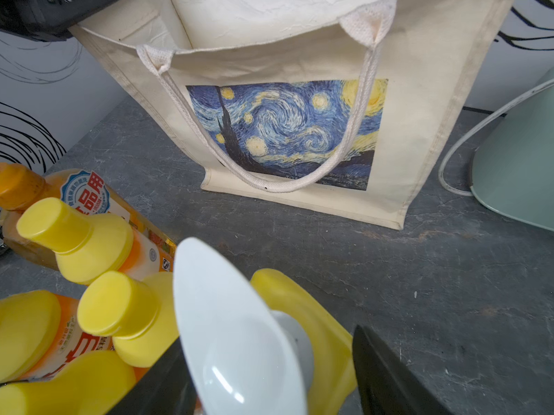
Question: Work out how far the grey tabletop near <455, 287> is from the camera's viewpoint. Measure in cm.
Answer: 31.5cm

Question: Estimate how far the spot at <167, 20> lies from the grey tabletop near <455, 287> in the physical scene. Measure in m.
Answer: 0.459m

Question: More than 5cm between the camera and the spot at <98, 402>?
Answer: yep

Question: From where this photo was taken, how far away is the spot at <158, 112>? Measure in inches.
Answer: 11.3in

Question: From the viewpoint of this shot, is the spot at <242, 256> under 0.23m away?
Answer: nope

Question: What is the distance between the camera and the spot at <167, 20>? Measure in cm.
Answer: 24.1cm

